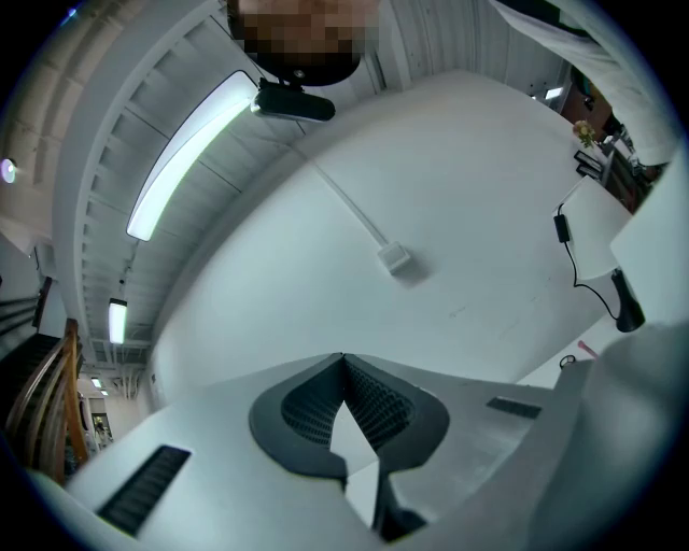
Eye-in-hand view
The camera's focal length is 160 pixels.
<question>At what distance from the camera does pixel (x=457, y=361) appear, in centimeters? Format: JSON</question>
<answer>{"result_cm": 39.7}</answer>
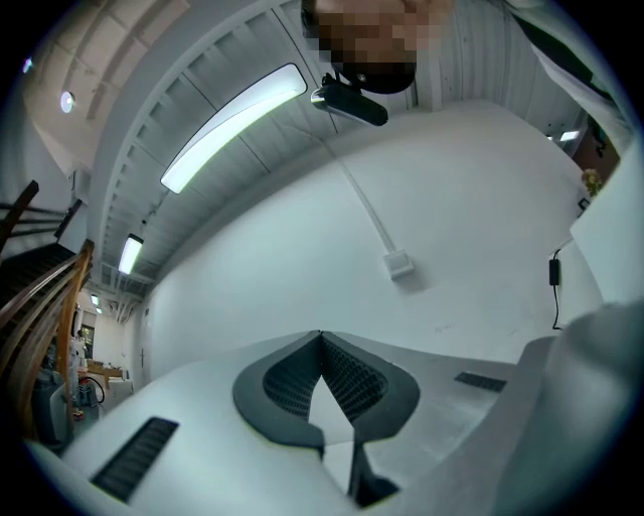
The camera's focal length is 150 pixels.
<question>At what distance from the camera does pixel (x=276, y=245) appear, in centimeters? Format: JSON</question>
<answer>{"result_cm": 85.7}</answer>
